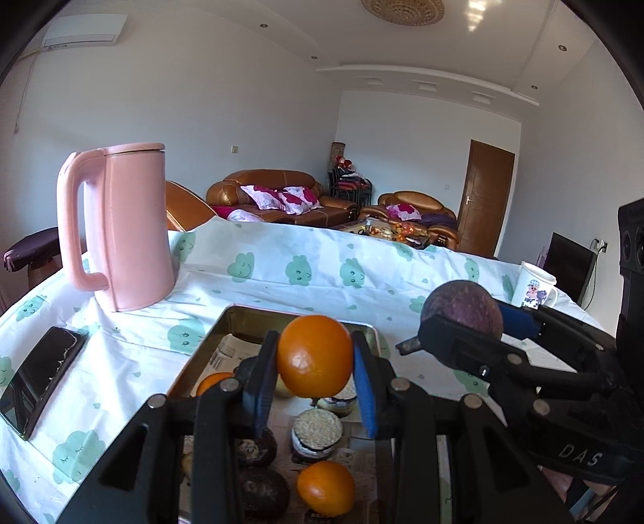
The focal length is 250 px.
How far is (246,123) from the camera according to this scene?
2541 millimetres

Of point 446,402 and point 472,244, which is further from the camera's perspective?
point 472,244

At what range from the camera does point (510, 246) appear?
307.5 centimetres

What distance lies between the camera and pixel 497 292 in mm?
446

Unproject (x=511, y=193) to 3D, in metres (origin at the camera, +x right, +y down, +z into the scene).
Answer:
(3.439, -1.443, 3.098)

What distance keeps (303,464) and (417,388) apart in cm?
12.2

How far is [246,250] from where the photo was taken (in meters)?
0.403

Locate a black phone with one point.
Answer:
(40, 375)

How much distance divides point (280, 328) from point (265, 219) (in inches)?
79.00

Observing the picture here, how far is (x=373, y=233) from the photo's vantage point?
2089mm

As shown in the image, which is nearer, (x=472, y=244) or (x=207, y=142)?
(x=207, y=142)

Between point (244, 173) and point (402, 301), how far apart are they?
2746 millimetres

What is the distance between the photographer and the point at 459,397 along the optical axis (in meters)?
0.201

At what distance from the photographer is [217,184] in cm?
245.6

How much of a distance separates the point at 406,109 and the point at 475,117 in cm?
130.7

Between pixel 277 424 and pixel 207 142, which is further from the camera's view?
pixel 207 142

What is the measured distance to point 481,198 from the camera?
11.246ft

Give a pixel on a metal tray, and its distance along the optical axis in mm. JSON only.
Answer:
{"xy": [242, 319], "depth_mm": 244}

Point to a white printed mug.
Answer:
(535, 286)

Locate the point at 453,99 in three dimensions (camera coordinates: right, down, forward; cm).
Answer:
(242.1, -309.5, 297.5)

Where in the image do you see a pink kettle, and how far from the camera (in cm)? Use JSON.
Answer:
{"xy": [121, 230], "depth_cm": 22.6}
